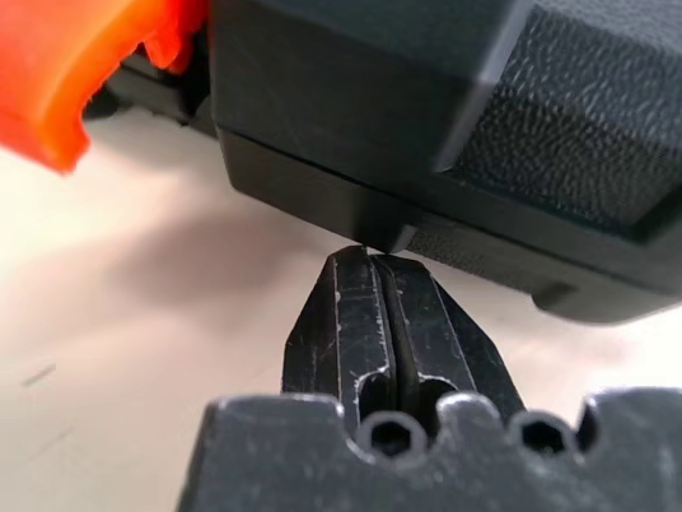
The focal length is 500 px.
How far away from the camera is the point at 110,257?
114 millimetres

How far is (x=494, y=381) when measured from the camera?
0.063 metres

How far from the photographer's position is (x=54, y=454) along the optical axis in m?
0.096

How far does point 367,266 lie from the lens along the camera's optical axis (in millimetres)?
76

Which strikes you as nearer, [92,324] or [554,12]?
[554,12]

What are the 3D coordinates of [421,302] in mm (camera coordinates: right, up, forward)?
(12, -6, 72)

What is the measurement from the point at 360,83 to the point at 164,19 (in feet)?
0.087

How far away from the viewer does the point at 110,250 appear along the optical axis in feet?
0.376

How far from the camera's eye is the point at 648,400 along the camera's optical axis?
0.177 ft

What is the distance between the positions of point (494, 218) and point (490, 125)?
0.016m

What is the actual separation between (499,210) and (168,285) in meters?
0.074

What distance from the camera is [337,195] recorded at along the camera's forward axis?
0.083 metres

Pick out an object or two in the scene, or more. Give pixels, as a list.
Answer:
- latch (50,37)

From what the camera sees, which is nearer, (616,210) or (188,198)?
(616,210)

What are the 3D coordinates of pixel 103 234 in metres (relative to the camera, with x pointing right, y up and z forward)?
(-0.055, 0.005, 0.116)

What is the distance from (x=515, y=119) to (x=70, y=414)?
0.098m

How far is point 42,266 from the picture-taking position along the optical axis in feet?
0.367

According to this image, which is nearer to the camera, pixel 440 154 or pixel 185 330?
pixel 440 154
